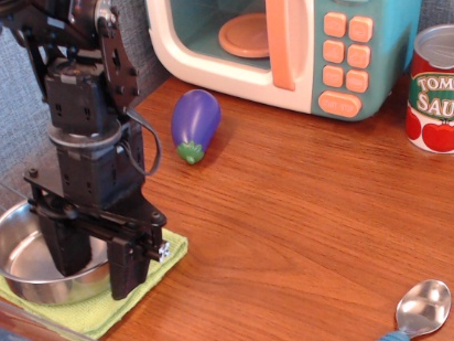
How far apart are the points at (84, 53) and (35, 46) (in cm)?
3.3
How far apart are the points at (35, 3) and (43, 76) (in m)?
0.084
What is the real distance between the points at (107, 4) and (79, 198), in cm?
11.3
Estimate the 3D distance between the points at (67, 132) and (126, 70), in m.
0.047
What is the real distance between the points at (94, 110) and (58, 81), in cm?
2.3
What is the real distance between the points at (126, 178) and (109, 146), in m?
0.037
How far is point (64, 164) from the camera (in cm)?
38.7
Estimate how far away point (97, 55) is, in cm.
37.7
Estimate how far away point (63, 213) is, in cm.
42.1
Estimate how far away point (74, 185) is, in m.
0.393
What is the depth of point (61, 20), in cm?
30.1
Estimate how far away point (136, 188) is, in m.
0.417
